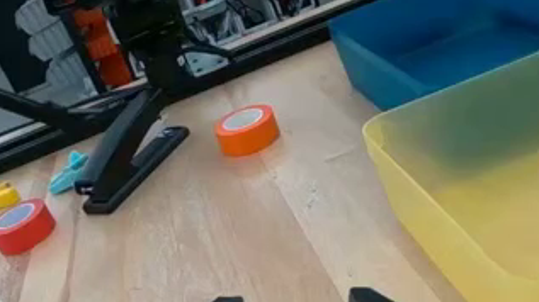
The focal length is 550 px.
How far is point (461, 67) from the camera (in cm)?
49.8
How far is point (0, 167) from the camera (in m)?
0.682
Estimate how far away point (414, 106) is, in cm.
34.7
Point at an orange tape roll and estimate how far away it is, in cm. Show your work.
Pixel: (247, 129)
Opposite edges: (219, 140), (276, 121)
Size in pixels = √((276 - 219)² + (140 - 121)²) = 60 px
Physical size ≈ 5.2 cm
Depth = focal length · physical size / size in pixels = 550 · 5.2 / 60 = 47.7 cm
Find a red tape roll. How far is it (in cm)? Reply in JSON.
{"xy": [24, 223], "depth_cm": 47.0}
